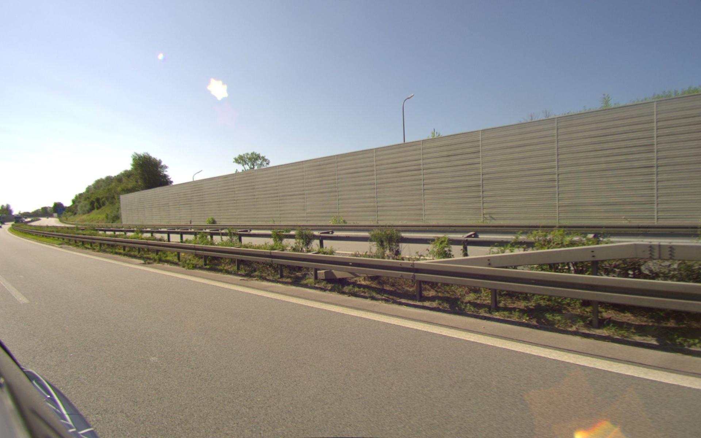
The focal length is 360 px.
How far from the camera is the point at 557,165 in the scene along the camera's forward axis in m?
19.2

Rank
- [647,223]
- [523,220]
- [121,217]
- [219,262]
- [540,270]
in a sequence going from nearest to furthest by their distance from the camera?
[540,270]
[219,262]
[647,223]
[523,220]
[121,217]

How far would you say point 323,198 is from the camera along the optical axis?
3108 cm

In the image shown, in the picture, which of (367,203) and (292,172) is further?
(292,172)

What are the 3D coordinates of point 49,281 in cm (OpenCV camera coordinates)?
(-778, 165, 960)

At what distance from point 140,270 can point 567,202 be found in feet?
64.8

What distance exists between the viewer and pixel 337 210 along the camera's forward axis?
98.7ft

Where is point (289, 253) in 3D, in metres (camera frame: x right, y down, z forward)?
(-1.28, 0.79, 8.33)

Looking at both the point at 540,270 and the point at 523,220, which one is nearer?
the point at 540,270

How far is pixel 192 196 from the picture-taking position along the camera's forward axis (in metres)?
48.6

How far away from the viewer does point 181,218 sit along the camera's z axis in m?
51.7

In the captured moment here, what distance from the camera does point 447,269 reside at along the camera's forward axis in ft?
18.7

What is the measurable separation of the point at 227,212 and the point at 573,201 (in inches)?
1363

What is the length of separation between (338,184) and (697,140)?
2112 cm

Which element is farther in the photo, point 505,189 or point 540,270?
point 505,189

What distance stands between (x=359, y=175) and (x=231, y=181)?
19221 mm

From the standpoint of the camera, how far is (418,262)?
23.4 ft

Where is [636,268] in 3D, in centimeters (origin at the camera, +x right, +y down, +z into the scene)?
(376, 64, 470)

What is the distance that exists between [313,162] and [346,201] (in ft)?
16.8

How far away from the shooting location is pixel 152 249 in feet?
45.0

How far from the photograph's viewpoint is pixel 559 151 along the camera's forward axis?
19135 millimetres

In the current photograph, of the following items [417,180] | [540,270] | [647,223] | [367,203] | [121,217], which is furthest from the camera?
[121,217]

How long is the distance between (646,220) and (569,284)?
16643 mm
